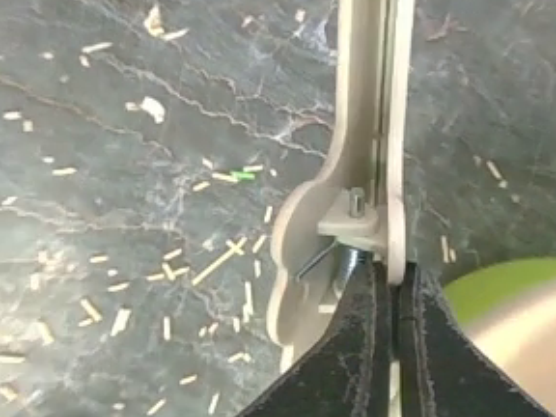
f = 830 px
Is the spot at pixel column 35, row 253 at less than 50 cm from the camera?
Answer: yes
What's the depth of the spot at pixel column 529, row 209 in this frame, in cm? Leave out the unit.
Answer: 28.3
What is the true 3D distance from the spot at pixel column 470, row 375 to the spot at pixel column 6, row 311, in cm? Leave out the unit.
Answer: 20.1
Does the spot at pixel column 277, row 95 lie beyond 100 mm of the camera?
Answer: yes
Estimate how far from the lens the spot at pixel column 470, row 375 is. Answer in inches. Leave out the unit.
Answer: 3.7
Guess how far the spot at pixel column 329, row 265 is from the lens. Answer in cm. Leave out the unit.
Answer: 14.7
